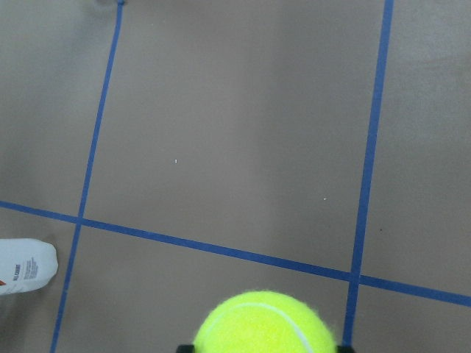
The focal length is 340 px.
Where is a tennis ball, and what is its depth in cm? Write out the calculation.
Pixel: (254, 321)
Edges: (204, 322), (322, 322)
Apparent size = 322 − 204 = 118 px
Actual size ≈ 5.3 cm
Depth = focal length × actual size / apparent size = 340 × 5.3 / 118 = 15.3 cm
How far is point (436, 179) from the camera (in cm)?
36.4
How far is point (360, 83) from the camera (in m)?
0.407
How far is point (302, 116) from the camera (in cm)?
42.5
